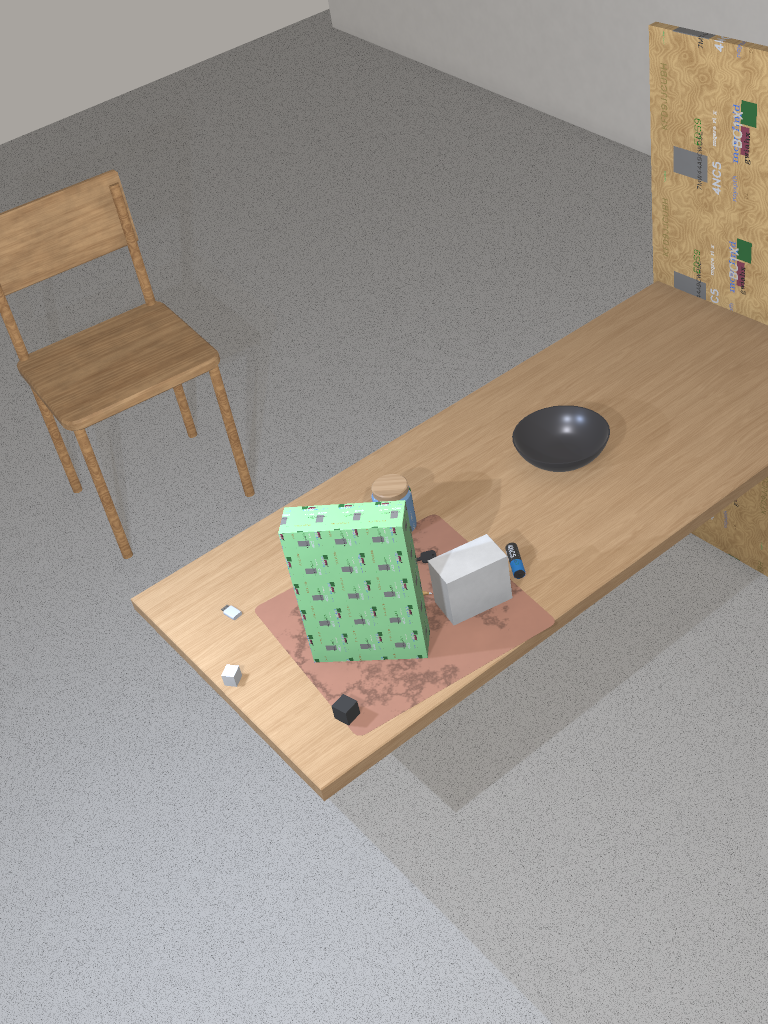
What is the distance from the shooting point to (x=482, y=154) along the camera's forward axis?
4.925 meters

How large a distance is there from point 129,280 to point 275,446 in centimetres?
131.3

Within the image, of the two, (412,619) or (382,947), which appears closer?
(412,619)

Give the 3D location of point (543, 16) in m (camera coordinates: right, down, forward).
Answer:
(0.627, -1.947, 4.855)

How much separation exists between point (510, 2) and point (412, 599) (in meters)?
3.849

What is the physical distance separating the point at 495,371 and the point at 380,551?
6.639ft

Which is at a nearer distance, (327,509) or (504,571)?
(327,509)

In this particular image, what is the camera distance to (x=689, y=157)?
2.445 metres

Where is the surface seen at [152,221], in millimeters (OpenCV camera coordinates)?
(-923, -1158, 4926)

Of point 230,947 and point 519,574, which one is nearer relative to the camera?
point 519,574

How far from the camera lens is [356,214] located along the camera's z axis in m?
4.693

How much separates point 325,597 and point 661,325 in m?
1.085

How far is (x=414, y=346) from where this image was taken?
3920mm

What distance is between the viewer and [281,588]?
212.7 cm

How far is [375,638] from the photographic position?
192.9cm

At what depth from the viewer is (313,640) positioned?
194.5cm

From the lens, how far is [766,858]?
235.0cm
